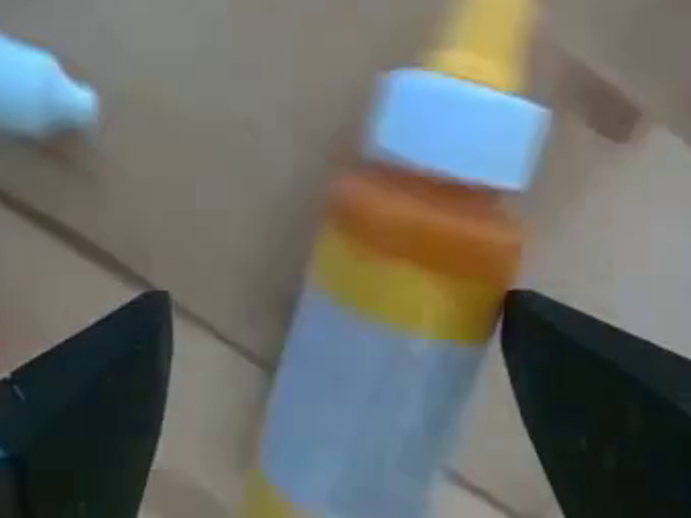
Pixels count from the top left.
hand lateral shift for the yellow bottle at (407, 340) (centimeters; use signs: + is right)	0.8
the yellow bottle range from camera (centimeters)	10.6
